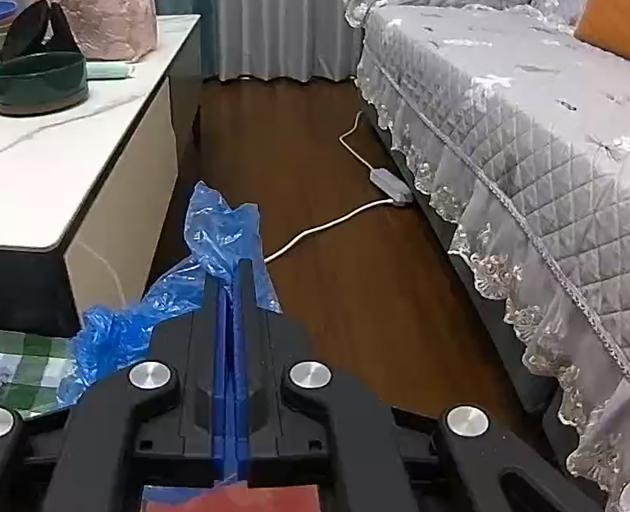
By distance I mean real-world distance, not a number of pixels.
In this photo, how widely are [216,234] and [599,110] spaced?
2.321ft

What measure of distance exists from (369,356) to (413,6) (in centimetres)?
115.3

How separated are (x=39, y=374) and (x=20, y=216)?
0.134 meters

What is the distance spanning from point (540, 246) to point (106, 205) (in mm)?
519

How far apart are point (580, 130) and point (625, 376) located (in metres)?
0.312

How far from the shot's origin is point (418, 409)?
746mm

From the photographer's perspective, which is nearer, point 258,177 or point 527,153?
point 527,153

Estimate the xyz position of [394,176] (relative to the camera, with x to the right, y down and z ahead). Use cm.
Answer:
(22.1, -21.4, 137.2)

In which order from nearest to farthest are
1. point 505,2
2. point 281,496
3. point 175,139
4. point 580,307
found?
point 281,496 → point 580,307 → point 175,139 → point 505,2

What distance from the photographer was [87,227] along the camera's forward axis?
1.343ft

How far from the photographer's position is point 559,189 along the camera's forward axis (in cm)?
56.2

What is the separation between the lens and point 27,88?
53.3 centimetres

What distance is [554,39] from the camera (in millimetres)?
1132

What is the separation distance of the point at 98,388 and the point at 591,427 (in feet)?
1.789

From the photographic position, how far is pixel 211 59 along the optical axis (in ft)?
6.667

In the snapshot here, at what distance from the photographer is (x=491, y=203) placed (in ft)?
2.422

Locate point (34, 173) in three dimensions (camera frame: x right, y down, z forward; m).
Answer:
(-0.270, -0.073, 0.430)

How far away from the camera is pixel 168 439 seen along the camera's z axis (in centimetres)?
7.4

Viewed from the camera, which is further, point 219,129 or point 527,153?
point 219,129

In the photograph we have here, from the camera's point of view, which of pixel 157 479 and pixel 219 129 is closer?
pixel 157 479

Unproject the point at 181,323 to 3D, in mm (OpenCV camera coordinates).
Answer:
(-27, 14, 100)

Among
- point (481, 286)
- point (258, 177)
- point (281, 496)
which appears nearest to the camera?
point (281, 496)

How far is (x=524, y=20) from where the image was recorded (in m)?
1.368
